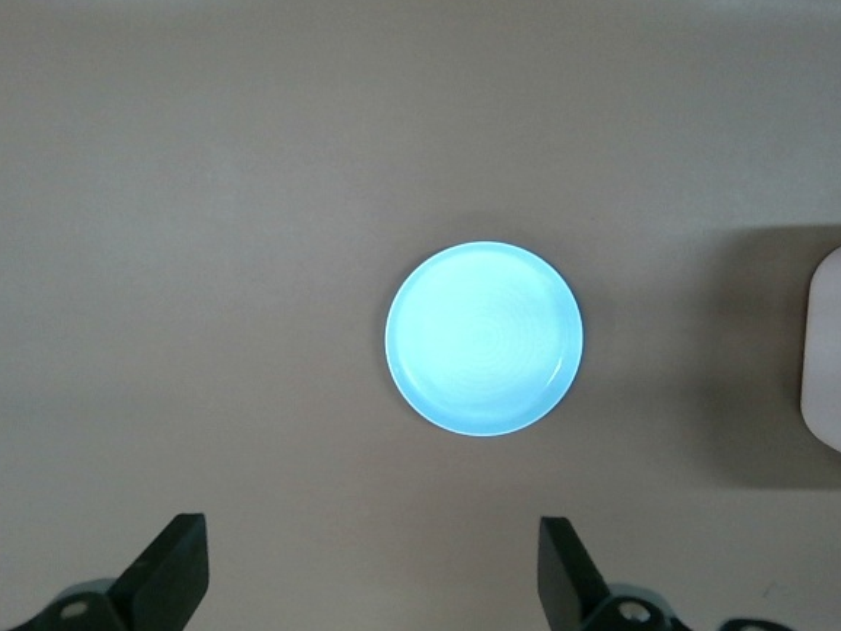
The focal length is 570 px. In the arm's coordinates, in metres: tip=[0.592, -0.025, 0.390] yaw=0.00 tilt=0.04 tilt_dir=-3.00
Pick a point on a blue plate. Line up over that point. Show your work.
Blue plate: at (485, 332)
Spot straight below the gripper: (413, 361)
Offset right in the picture ≈ 0.069 m
Offset up in the picture ≈ 0.028 m
Picture right, in the arm's axes = (cos(yaw), sin(yaw)) = (cos(0.00), sin(0.00)) = (1.000, 0.000)
Picture up, in the arm's axes = (-sin(yaw), cos(yaw)) = (0.000, 1.000)
Move = offset right × picture right + offset up × picture up = 0.069 × (1.000, 0.000) + 0.028 × (0.000, 1.000) = (0.069, 0.028) m
Goal = tip + move = (0.592, -0.025) + (0.069, 0.028) = (0.661, 0.003) m
Length of the move = √(0.069² + 0.028²) = 0.074 m
Lined up to begin with (within 0.02 m)? 0.074 ≥ 0.02, so no
